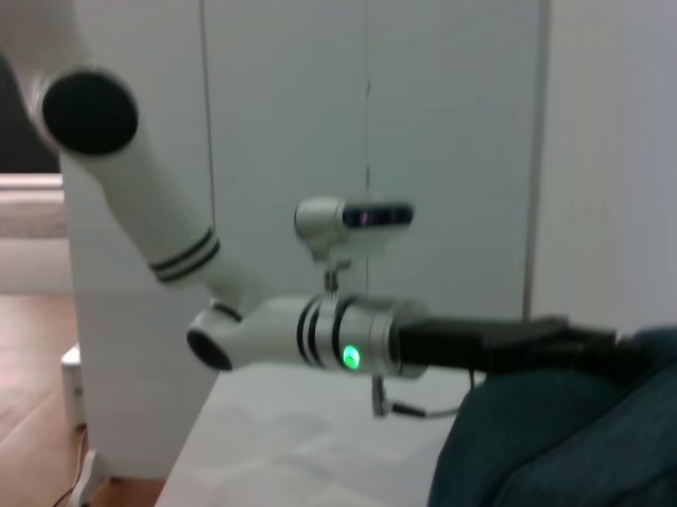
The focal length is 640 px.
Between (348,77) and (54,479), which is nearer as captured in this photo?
(348,77)

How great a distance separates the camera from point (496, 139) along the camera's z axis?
135.4 cm

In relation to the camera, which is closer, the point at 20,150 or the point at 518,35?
the point at 518,35

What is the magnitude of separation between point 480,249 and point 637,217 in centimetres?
52.9

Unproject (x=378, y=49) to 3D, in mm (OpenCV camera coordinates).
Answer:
(67, -427, 1321)

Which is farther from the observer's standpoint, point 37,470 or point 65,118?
point 37,470

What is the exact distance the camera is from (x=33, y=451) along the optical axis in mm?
2131

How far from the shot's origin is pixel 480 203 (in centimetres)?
139.9

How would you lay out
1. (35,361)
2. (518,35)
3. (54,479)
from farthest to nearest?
(35,361)
(54,479)
(518,35)

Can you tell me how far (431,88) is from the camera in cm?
133.4

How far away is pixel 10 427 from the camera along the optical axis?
2.286 metres

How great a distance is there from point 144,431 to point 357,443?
1.342m

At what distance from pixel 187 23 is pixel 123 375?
0.932 meters

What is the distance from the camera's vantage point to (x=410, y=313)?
1.436 feet

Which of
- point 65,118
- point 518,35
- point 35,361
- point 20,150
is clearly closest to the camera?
point 65,118

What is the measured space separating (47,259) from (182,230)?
12.864 ft

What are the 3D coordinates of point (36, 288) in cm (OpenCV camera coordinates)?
(-192.4, 20.2, 402.5)

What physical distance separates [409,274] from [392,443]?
2.846ft

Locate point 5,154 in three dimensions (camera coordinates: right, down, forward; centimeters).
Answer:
(-210.6, -63.2, 400.9)

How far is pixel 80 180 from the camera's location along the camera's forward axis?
154.4 centimetres

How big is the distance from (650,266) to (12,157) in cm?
404.2

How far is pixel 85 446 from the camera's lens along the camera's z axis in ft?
7.026

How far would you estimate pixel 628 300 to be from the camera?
951 mm
